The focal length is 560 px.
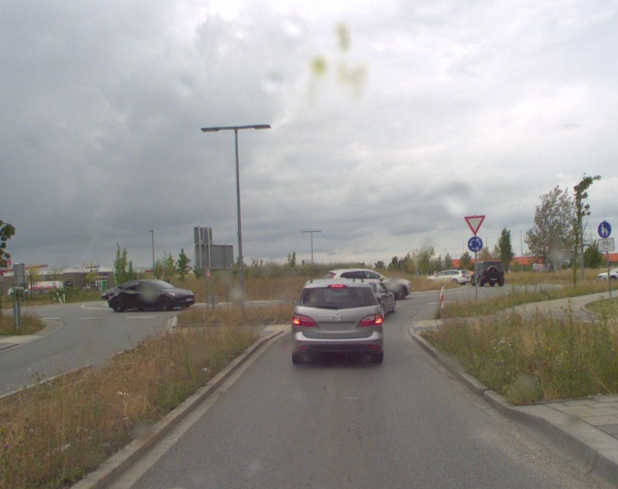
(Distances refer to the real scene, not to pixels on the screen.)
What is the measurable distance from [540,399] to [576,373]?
23.6 inches

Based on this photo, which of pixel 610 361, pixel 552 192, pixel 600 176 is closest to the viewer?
pixel 610 361

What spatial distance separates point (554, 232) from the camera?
64711 mm

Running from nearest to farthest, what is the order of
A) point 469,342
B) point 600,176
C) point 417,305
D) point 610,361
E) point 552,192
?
1. point 610,361
2. point 469,342
3. point 417,305
4. point 600,176
5. point 552,192

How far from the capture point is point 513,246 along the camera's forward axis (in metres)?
74.7

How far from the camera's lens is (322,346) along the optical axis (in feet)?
32.2

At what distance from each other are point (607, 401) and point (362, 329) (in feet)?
15.3

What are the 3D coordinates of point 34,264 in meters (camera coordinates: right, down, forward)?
(-36.84, 2.88, 77.33)

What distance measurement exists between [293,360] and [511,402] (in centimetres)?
473

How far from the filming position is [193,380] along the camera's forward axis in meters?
7.72

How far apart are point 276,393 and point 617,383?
4.39 meters

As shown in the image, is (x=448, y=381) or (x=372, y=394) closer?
(x=372, y=394)

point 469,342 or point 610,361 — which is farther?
point 469,342

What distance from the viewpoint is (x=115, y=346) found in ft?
48.8

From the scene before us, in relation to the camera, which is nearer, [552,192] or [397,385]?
[397,385]

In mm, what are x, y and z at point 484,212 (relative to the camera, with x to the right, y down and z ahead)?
(6658, -1167, 20956)

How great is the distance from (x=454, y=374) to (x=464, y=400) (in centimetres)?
207

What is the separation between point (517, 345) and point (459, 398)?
178 centimetres

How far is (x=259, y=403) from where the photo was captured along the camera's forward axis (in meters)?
7.19

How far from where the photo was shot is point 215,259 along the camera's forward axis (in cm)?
2202

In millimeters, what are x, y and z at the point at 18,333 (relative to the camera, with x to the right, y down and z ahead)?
(-9898, 3038, 19453)

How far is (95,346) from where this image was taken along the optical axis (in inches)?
591

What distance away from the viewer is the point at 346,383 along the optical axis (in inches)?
335
